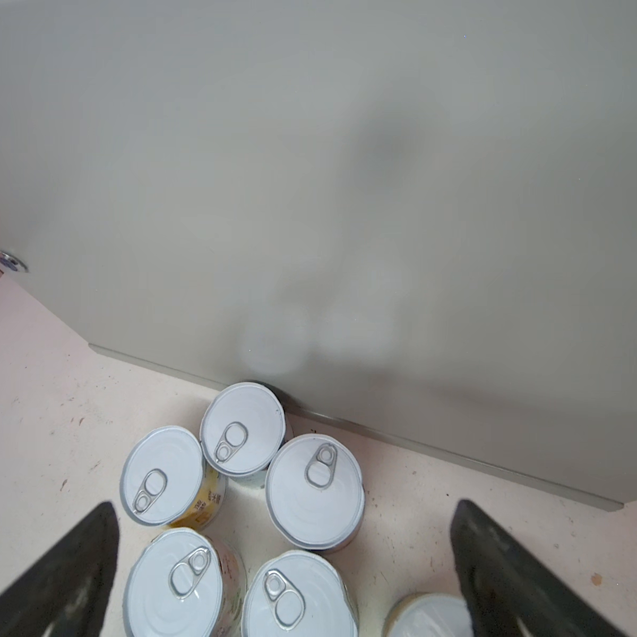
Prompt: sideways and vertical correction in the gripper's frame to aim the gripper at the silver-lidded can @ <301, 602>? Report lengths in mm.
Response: In the end effector's frame, pointing the fingers straight at the silver-lidded can @ <301, 602> calls for a shift of 17 millimetres right and 174 millimetres down.

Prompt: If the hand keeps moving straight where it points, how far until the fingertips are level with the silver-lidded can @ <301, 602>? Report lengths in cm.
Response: Along where the gripper points, the separation between its tips and the silver-lidded can @ <301, 602> is 7 centimetres.

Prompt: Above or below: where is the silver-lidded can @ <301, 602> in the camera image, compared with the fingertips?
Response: The silver-lidded can @ <301, 602> appears below the fingertips in the camera image.

